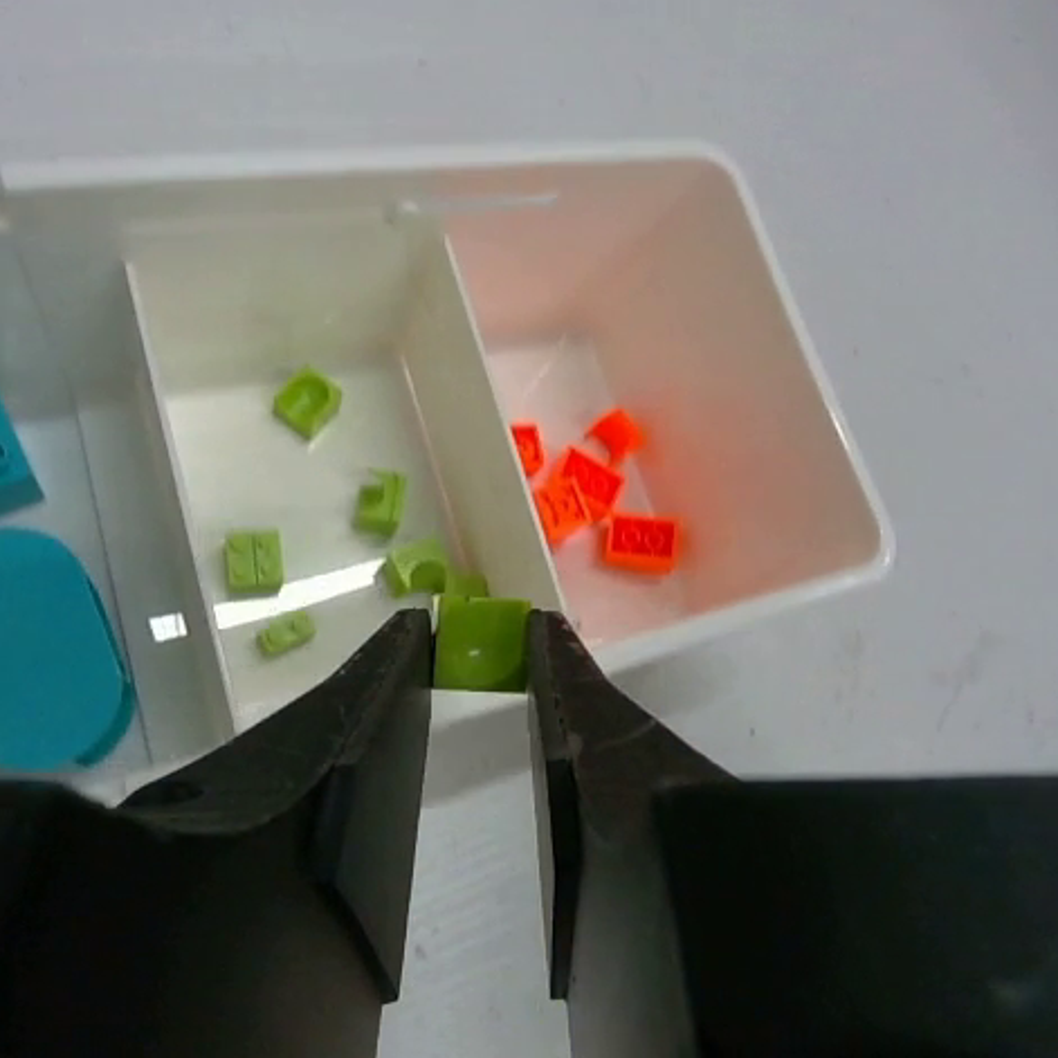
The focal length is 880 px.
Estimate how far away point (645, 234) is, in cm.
28.7
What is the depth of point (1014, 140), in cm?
47.8
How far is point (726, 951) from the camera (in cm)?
3.1
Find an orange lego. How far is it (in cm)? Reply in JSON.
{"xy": [639, 542], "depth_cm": 30.6}
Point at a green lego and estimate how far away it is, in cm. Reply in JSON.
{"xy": [479, 632], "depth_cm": 14.6}
